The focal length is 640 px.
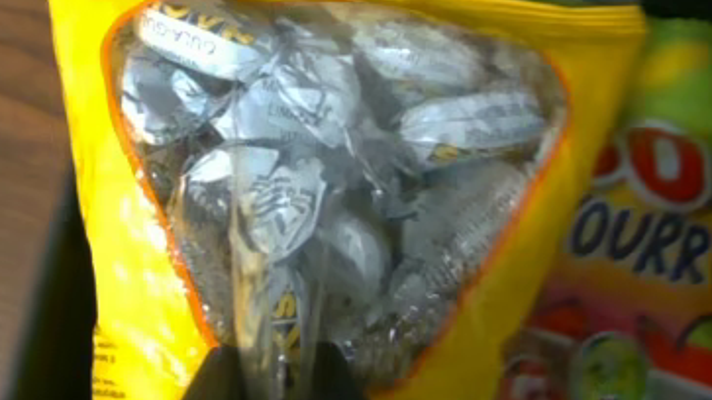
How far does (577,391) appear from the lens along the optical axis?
0.144 m

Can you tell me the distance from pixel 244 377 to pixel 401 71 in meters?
0.055

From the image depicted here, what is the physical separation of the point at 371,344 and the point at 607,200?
0.079m

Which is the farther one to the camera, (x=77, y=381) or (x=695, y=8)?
(x=695, y=8)

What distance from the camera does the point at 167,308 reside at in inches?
3.89

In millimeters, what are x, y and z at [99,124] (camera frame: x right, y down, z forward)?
(-43, -13, 101)

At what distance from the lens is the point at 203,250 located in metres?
0.097

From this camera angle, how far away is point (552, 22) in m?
0.119

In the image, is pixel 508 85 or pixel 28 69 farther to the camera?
pixel 28 69

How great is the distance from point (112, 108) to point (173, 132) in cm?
1.2

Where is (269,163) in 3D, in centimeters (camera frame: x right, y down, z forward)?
(-1.3, -0.6, 9.7)

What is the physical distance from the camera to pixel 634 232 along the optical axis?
5.89 inches

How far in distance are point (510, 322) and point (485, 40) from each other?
0.048 meters

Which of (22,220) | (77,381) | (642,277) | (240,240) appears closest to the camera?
(240,240)

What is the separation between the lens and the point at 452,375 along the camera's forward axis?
0.325 feet

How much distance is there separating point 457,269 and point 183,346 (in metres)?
0.044

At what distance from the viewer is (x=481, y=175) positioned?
4.17 inches

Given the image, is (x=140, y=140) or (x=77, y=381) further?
(x=77, y=381)

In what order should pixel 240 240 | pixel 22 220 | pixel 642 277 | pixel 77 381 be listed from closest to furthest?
pixel 240 240 < pixel 77 381 < pixel 642 277 < pixel 22 220

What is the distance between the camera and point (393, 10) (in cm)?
11.5

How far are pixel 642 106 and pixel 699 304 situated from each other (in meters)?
0.044

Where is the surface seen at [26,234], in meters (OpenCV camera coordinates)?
(-0.106, 0.011, 0.192)

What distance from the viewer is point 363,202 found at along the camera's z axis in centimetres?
9.9
